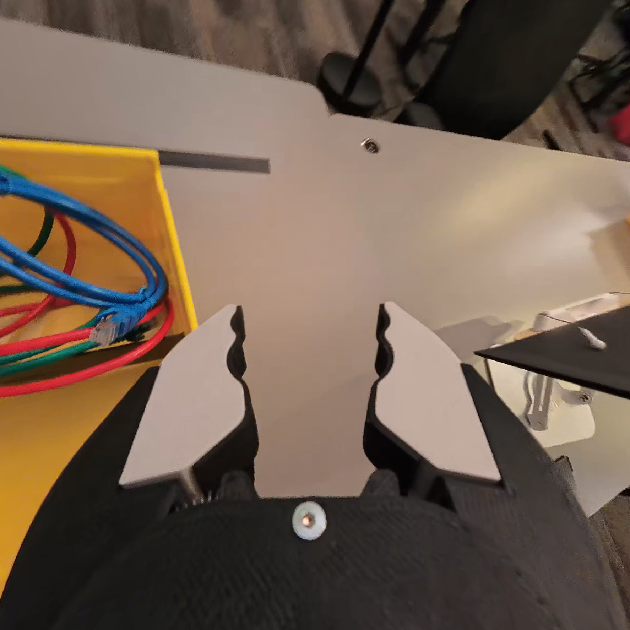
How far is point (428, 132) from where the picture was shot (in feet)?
2.019

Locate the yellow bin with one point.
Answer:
[159,218]

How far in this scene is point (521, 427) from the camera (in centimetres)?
7.0

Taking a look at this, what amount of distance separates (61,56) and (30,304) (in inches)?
12.01

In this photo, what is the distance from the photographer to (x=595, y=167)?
0.872 metres

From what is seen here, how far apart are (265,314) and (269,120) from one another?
0.293 m

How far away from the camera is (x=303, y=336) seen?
33.5cm

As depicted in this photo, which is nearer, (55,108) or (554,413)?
(55,108)

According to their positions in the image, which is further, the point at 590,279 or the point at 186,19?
the point at 186,19

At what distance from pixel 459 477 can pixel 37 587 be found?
0.253 ft

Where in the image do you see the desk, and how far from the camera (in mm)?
[304, 238], 379 mm

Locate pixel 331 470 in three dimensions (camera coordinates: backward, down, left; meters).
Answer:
(-0.299, 0.165, -0.017)

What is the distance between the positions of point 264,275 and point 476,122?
1.001 meters

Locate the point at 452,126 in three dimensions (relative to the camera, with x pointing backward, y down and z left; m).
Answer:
(-0.917, -0.591, -0.432)

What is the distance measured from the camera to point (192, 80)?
15.34 inches

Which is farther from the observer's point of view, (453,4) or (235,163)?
(453,4)

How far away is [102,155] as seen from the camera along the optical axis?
8.66 inches

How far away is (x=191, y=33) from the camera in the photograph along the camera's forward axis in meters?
1.374

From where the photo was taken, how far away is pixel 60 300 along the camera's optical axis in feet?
0.824
